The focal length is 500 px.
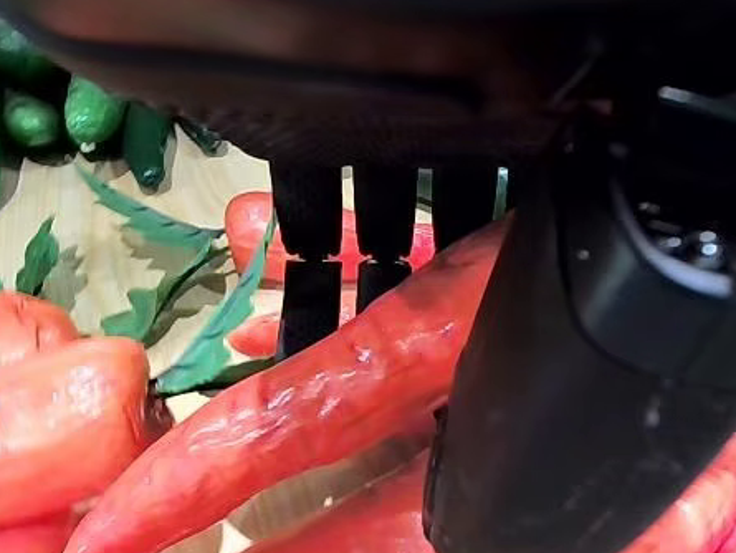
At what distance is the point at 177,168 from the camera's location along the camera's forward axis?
32.7 centimetres

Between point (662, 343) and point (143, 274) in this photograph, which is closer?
point (662, 343)

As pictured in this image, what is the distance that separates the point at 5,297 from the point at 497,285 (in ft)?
0.624

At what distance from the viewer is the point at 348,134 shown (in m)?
0.077

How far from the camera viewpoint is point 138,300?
0.787ft

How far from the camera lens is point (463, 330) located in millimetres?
104

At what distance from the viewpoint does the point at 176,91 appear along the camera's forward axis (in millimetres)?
65

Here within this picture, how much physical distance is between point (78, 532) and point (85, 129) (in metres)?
0.270

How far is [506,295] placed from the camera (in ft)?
0.217

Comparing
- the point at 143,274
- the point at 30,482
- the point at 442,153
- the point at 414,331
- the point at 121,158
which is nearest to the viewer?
the point at 442,153

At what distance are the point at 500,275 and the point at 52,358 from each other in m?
0.136

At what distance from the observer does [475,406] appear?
0.071 metres

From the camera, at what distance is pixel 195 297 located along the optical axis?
9.41 inches

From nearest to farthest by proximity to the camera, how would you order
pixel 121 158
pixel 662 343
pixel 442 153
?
pixel 662 343
pixel 442 153
pixel 121 158

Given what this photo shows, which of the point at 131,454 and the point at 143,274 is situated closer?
the point at 131,454

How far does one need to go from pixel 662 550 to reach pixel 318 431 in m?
0.080

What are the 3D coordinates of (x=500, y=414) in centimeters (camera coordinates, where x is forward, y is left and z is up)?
(6.5, -1.8, -1.9)

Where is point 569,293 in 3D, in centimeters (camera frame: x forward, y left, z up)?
(5.7, -2.4, -0.2)

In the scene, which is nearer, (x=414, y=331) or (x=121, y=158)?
(x=414, y=331)

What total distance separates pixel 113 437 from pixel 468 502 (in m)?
0.110

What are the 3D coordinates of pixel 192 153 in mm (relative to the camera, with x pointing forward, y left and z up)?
(338, 110, 78)

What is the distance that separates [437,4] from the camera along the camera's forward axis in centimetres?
4.9
